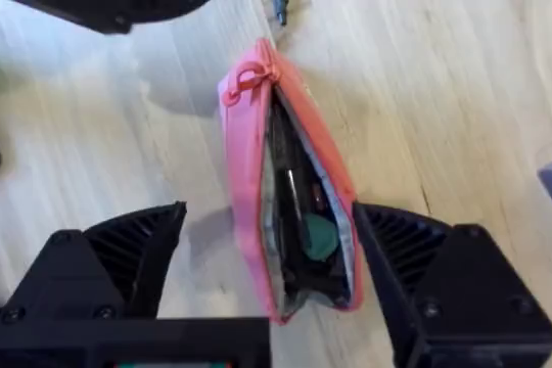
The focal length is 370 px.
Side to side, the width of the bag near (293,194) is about 8.8 cm.
